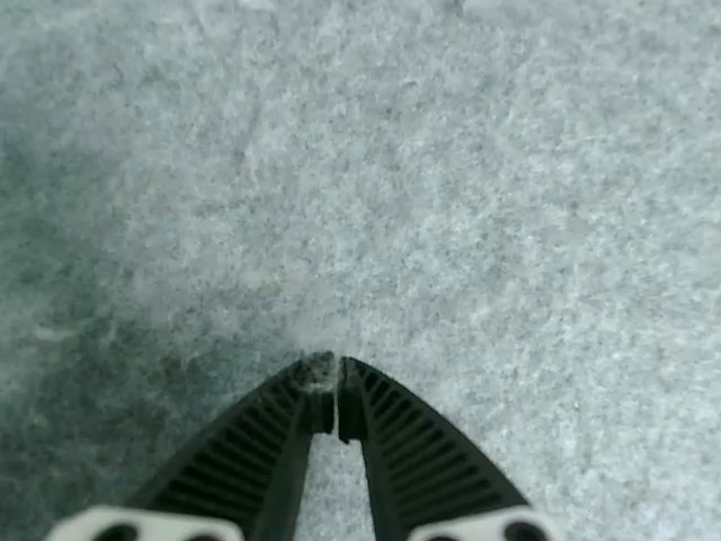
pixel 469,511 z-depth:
7.9 cm
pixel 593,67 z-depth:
14.9 cm
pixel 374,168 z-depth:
14.3 cm
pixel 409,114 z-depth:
14.6 cm
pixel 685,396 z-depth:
13.5 cm
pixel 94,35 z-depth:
14.7 cm
